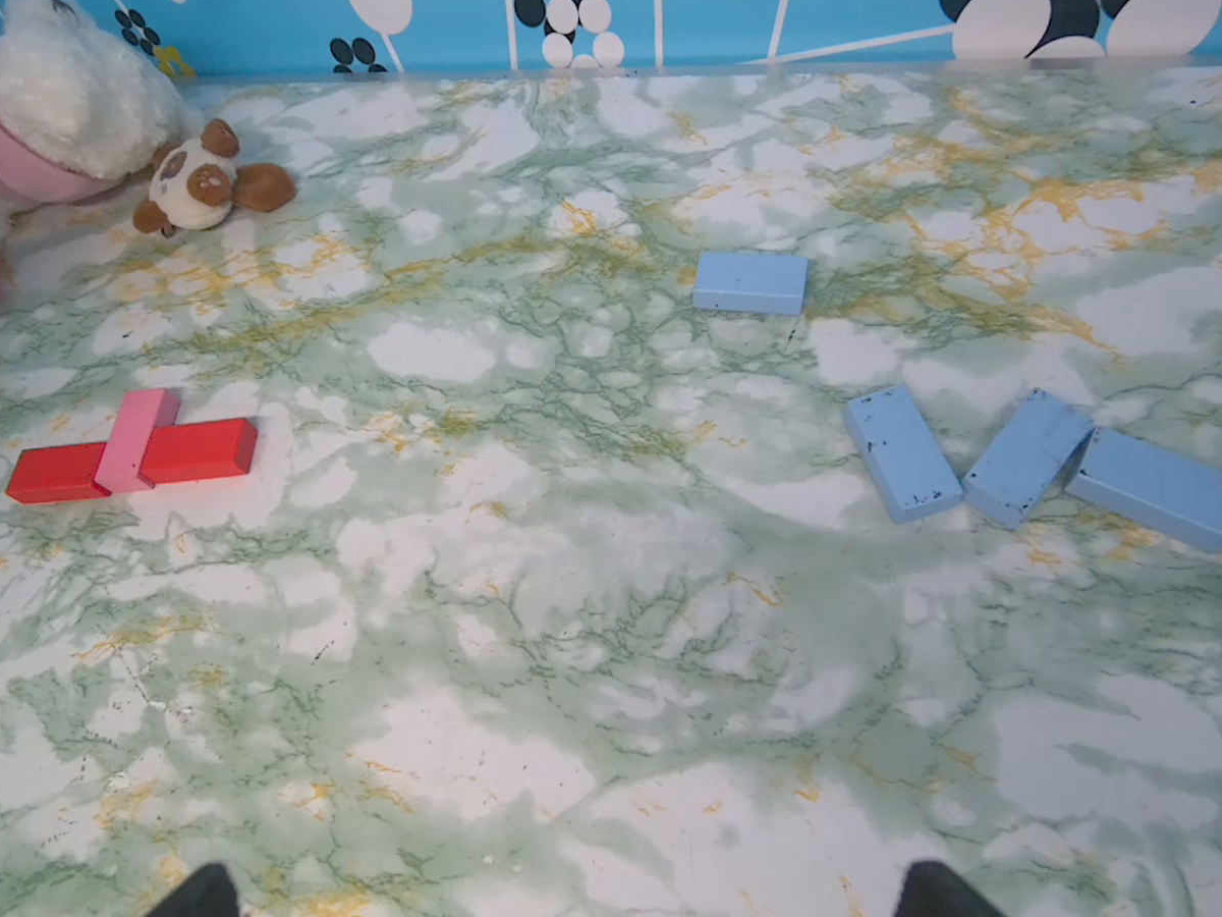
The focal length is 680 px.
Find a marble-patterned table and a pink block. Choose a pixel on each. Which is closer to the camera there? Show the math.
Marble-patterned table: at (488, 719), depth: about 31.2 cm
Pink block: at (131, 436), depth: about 40.8 cm
Depths: 31.2 < 40.8
Closer: marble-patterned table
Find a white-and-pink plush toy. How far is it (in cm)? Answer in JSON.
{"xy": [42, 95], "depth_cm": 43.6}
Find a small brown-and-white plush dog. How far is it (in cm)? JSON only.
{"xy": [200, 184], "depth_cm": 47.5}
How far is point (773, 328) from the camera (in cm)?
38.2
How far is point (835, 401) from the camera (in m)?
0.356
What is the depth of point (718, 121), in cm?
46.4
